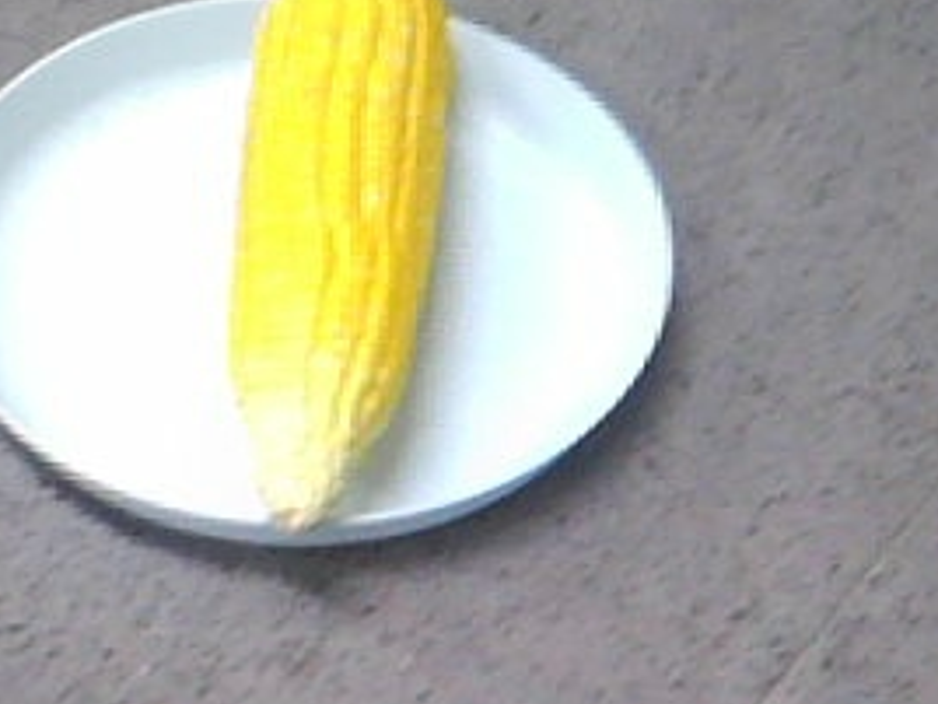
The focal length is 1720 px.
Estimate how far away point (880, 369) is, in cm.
43.6
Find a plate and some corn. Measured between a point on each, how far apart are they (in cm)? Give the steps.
Plate: at (85, 194), depth: about 45.4 cm
Corn: at (355, 50), depth: about 42.0 cm
Offset across the image: about 7.6 cm
Depth offset = 45.4 - 42.0 = 3.4 cm
Straight-line distance = sqrt(offset across the image^2 + depth offset^2) = sqrt(7.6^2 + 3.4^2) = 8.3 cm
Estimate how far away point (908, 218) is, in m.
0.47
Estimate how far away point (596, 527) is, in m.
0.40
